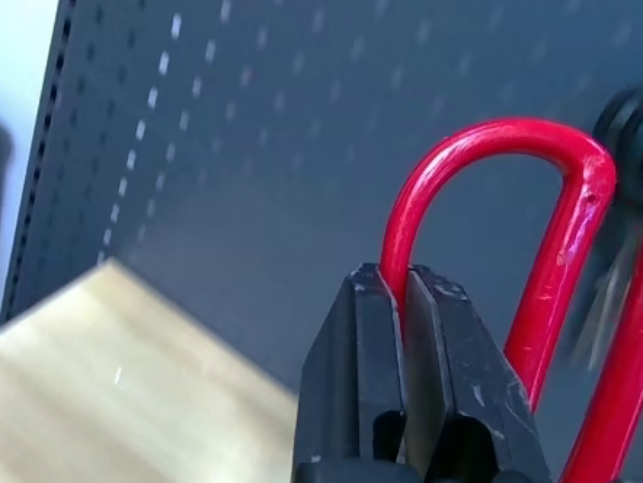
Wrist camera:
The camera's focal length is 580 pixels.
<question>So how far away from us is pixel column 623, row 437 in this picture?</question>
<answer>Its depth is about 0.100 m.</answer>
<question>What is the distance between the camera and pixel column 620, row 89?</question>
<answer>Looks like 0.243 m.</answer>
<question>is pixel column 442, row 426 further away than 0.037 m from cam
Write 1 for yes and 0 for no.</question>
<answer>1</answer>
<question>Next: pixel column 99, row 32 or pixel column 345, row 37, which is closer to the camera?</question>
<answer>Pixel column 345, row 37 is nearer the lens.</answer>
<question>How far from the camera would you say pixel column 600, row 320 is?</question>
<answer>0.293 m, roughly.</answer>
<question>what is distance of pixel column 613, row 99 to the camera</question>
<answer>About 0.246 m from the camera.</answer>
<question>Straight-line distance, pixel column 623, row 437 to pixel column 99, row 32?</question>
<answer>The distance is about 0.350 m.</answer>
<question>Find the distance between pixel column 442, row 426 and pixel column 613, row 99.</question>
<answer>0.224 m or so.</answer>
